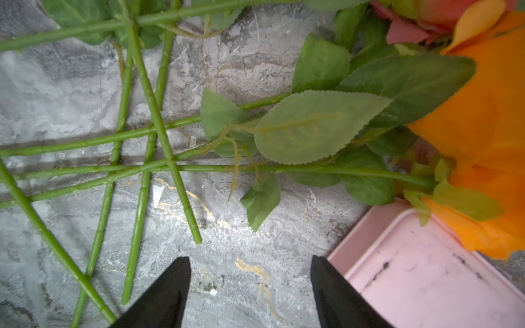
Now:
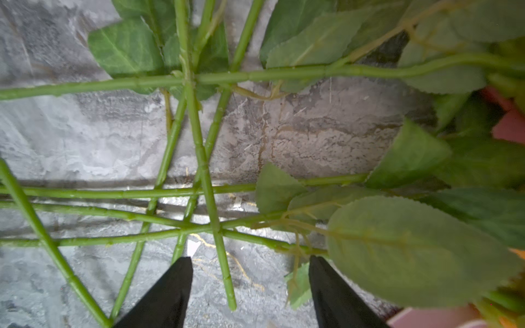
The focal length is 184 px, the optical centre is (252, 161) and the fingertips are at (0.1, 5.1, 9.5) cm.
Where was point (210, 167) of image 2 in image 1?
[164, 111]
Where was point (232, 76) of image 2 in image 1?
[165, 15]
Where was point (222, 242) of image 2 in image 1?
[179, 173]
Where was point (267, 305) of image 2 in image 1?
[234, 243]
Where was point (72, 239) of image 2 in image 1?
[42, 192]
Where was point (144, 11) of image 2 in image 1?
out of view
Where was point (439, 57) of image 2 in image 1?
out of view
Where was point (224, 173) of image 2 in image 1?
[177, 115]
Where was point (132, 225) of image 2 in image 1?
[99, 176]
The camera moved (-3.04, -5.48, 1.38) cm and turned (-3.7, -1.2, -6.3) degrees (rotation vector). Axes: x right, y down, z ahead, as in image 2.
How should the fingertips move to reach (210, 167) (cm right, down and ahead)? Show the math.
Same point in image 1: (164, 111)
Lens distortion: small
With the camera's turn undone = (164, 111) rotated by (3.7, 1.2, 6.3) degrees = (174, 89)
Disparity in y = 89 - 167 = -78 px
Pixels from centre = 89 - 161 = -72 px
Depth = (focal length * move down - pixels from centre * move ahead) / disparity = (184 * (-5.48) - (-72) * 1.38) / (-78) = (-1008.32 - (-99.36)) / (-78) = -908.96 / (-78) = 11.7 cm
Right of the camera = (x - centre x) * depth / focal length = (210 - 252) * 11.7 / 184 = -2.7 cm
Down from the camera = (y - centre y) * depth / focal length = (167 - 161) * 11.7 / 184 = 0.4 cm
Offset = (right, down, depth) - fingertips = (-2.7, 0.4, 11.7) - (0.1, 5.1, 9.5) = (-2.8, -4.7, 2.2) cm
Between the fingers? no
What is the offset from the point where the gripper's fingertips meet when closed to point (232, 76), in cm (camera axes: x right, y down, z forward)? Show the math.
Same point in image 1: (165, 15)
Lens distortion: small
With the camera's turn undone = (165, 15) rotated by (3.7, 1.2, 6.3) degrees = (183, -13)
Disparity in y = -13 - 76 = -89 px
Pixels from centre = -13 - 161 = -174 px
Depth = (focal length * move down - pixels from centre * move ahead) / disparity = (184 * (-5.48) - (-174) * 1.38) / (-89) = (-1008.32 - (-240.12)) / (-89) = -768.2 / (-89) = 8.6 cm
Right of the camera: about -0.9 cm
Down from the camera: about -3.7 cm
Offset = (right, down, depth) - fingertips = (-0.9, -3.7, 8.6) - (0.1, 5.1, 9.5) = (-1.0, -8.8, -0.9) cm
Between the fingers? no
